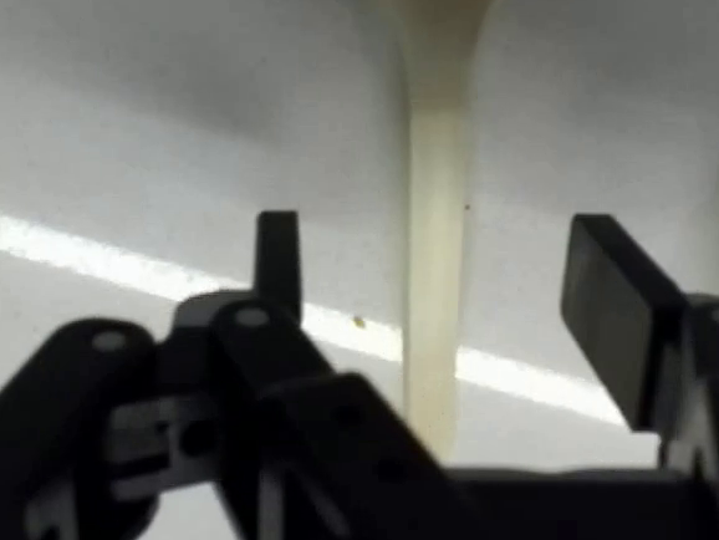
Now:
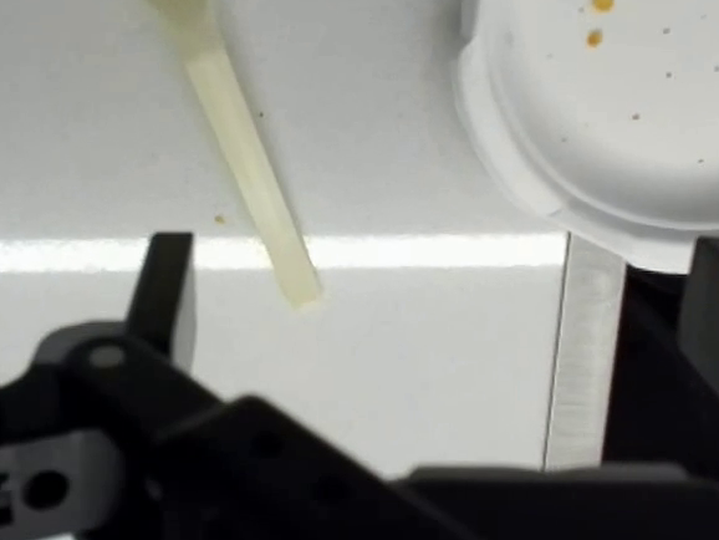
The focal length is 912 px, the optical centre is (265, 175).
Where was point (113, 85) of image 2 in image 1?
[293, 108]
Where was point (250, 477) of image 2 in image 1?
on the gripper
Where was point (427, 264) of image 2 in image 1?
[589, 451]
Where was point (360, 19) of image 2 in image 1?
[641, 127]
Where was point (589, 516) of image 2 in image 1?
on the gripper
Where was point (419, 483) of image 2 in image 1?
on the gripper
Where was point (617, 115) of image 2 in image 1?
out of view
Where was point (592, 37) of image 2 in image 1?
out of view
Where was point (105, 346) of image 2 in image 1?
on the gripper
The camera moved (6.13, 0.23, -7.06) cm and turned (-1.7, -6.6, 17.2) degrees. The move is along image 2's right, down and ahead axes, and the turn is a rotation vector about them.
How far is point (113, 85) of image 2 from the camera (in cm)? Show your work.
Same point in image 1: (293, 108)
Lens distortion: small
With the camera's turn undone = (293, 108) rotated by (1.7, 6.6, -17.2) degrees = (372, 59)
Disparity in x = 372 − 113 = 259 px
Pixels from centre = 372 − 265 = 107 px
Depth = (focal length × move right − pixels from centre × move ahead) ÷ disparity = (912 × 6.13 − 107 × (-7.06)) ÷ 259 = (5590.56 − (-755.42)) ÷ 259 = 6345.98 ÷ 259 = 24.5 cm
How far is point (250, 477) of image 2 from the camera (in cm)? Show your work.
Same point in image 1: it moves with the camera, so can't triangulate
Estimated depth ≈ 8.7 cm
